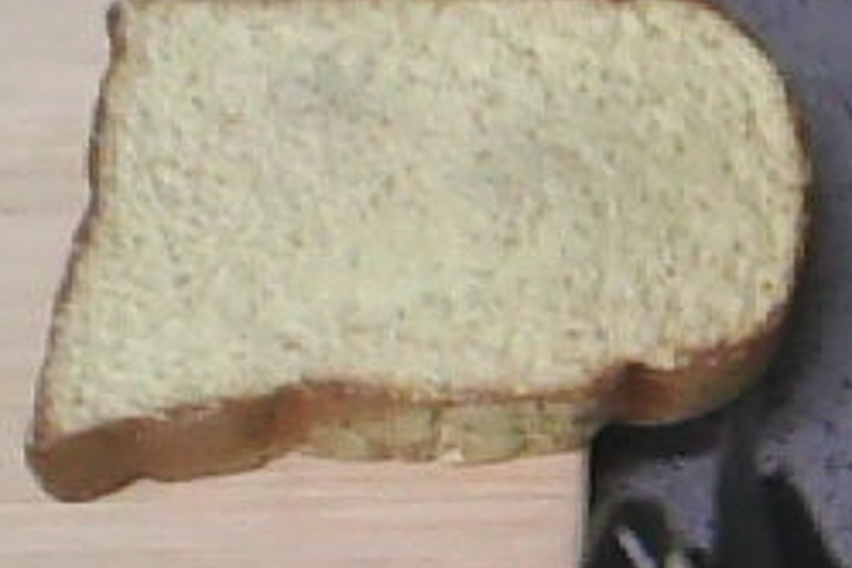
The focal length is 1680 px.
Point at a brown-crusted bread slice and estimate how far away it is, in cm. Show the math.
Pixel: (415, 220)
Endpoints: (72, 249), (804, 221)
Apparent size = √((804 - 72)² + (249 - 221)²) = 733 px
Actual size ≈ 13.9 cm
Depth = focal length · actual size / apparent size = 1680 · 13.9 / 733 = 31.9 cm
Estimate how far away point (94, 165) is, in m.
0.333
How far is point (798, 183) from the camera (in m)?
0.333
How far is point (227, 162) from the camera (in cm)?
33.4
